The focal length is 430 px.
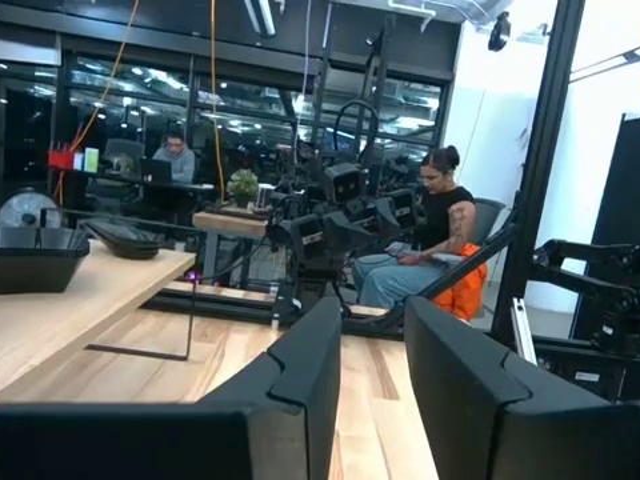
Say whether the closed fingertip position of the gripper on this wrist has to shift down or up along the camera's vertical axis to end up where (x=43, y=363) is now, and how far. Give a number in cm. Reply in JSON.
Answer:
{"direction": "down", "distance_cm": 5.1}

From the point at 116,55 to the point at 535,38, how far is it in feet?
13.14

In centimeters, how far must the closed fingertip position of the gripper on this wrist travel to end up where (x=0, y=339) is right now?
26.9

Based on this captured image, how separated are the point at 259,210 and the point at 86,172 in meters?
2.67

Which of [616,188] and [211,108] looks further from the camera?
[211,108]

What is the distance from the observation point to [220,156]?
14.142 feet

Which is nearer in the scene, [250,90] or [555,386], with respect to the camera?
[555,386]

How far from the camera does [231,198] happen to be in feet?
8.23

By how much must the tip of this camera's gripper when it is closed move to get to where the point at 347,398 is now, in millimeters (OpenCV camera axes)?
(21, 183, 442)

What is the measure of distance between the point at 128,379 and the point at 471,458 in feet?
1.77

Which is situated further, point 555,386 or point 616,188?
point 616,188

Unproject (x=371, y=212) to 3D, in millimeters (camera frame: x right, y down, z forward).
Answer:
(74, -39, 616)

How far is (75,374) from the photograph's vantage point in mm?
518

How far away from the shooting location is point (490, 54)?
13.207 ft

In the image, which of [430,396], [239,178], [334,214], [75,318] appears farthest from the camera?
[239,178]

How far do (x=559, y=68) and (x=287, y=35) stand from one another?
12.952 ft

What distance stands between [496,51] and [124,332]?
4305 millimetres

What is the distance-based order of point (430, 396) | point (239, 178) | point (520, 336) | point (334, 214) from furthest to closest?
point (239, 178)
point (520, 336)
point (334, 214)
point (430, 396)

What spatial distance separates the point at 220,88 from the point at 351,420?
167.29 inches

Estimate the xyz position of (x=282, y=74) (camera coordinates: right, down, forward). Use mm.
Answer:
(-366, -1619, 4239)

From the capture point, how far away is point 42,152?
447.6cm

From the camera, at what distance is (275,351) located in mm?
75

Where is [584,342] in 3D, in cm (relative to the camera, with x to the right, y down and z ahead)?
(53.4, 20.6, 84.2)

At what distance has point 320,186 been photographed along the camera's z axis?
0.68 metres

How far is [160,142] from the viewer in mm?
4316

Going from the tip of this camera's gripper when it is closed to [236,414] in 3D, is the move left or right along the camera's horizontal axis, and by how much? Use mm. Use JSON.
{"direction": "left", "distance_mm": 21}

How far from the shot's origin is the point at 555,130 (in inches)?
28.24
